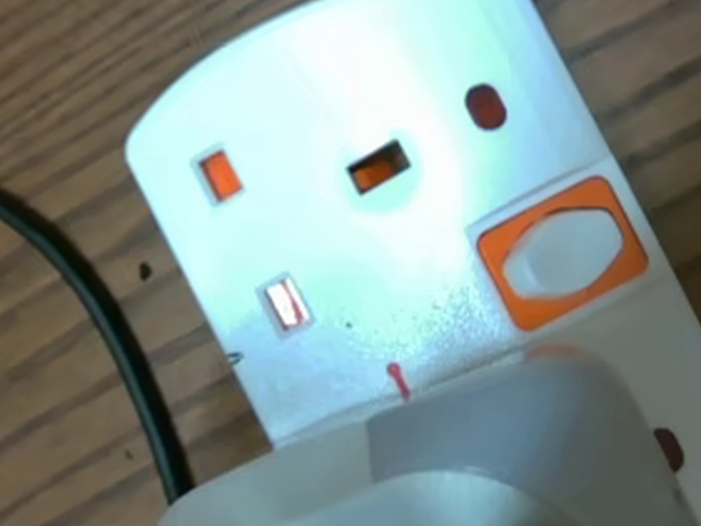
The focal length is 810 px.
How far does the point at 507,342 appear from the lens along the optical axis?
0.376 feet

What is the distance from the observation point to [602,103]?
0.135 metres

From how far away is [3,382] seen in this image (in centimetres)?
16.4

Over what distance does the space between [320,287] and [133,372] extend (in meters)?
0.054

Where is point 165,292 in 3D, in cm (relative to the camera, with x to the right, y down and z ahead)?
(-3.5, 0.6, 15.5)

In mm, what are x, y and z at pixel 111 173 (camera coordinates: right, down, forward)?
(-46, -17, 156)

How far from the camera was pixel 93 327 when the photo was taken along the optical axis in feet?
0.521

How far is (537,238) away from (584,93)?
3.4cm

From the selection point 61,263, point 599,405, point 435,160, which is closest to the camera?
point 599,405

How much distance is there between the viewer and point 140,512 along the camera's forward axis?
159 mm

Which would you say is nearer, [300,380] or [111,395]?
[300,380]

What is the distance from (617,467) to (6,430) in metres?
0.129

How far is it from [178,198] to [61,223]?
0.045 metres

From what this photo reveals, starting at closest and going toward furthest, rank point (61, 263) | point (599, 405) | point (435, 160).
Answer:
point (599, 405) < point (435, 160) < point (61, 263)

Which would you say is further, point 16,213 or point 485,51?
point 16,213

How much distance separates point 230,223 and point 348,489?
5.1 centimetres

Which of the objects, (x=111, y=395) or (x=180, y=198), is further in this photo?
(x=111, y=395)

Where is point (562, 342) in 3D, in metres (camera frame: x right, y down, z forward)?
(0.030, 0.011, 0.114)

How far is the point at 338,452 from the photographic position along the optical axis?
93 mm

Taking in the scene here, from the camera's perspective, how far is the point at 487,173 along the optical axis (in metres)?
0.115

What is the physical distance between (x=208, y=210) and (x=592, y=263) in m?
0.057

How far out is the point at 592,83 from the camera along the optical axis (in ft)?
0.444

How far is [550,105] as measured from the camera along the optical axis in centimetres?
11.6
